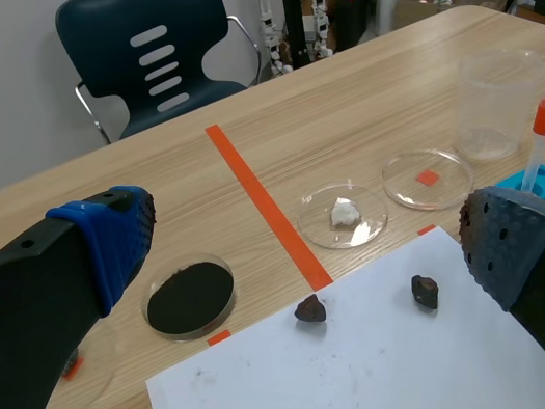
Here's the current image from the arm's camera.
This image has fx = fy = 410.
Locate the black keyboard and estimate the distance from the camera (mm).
not visible
